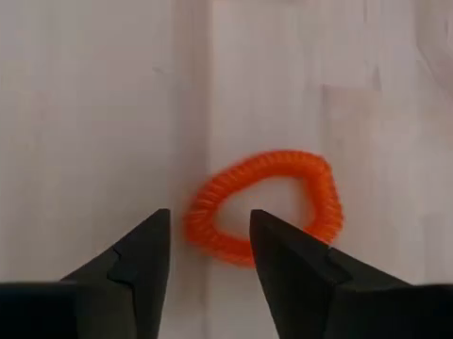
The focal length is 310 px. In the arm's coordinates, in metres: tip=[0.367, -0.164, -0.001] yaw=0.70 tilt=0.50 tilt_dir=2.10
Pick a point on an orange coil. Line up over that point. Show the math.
Orange coil: pixel (296, 164)
Where the gripper would land: (212, 225)
Error right in the picture ≈ 0.031 m
Error up in the picture ≈ 0.022 m
Picture right, in the arm's axes = (cos(yaw), sin(yaw)) = (cos(0.70), sin(0.70)) = (0.765, 0.644)
Picture up, in the arm's axes = (-sin(yaw), cos(yaw)) = (-0.644, 0.765)
Move = error right * picture right + error up * picture up = 0.031 * (0.765, 0.644) + 0.022 * (-0.644, 0.765) = (0.010, 0.037) m
Target = tip + move = (0.367, -0.164) + (0.010, 0.037) = (0.377, -0.127) m
Distance to move = sqrt(0.010^2 + 0.037^2) = 0.038 m
Already lined up (within 0.02 m)? 0.038 >= 0.02, so no
